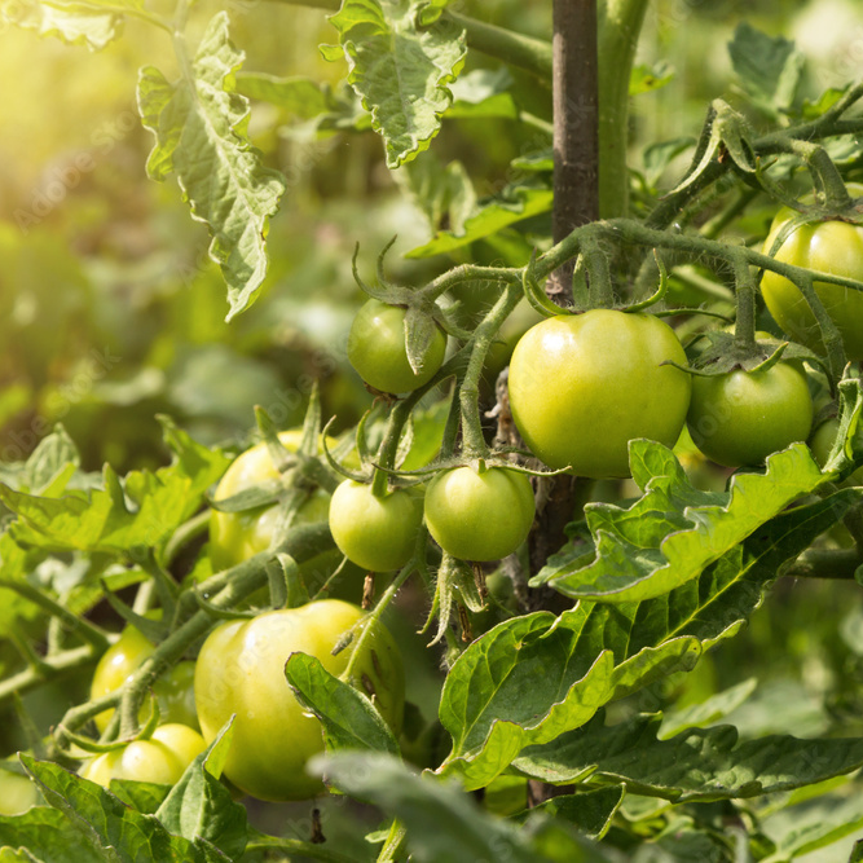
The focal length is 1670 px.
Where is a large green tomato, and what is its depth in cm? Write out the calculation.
Position in the image: (272, 700)
Edges: (225, 762), (362, 615)
Size in the image = √((362 − 225)² + (762 − 615)²) = 201 px
Actual size ≈ 7.1 cm
Depth = focal length × actual size / size in the image = 1670 × 7.1 / 201 = 59.0 cm
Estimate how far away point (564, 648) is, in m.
0.550
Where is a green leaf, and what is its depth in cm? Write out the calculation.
Position in the image: (604, 648)
Edges: (441, 769), (861, 493)
Size in the image = √((861 − 441)² + (769 − 493)²) = 503 px
Actual size ≈ 16.3 cm
Depth = focal length × actual size / size in the image = 1670 × 16.3 / 503 = 54.1 cm
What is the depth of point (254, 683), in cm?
58.7
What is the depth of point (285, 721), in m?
0.582
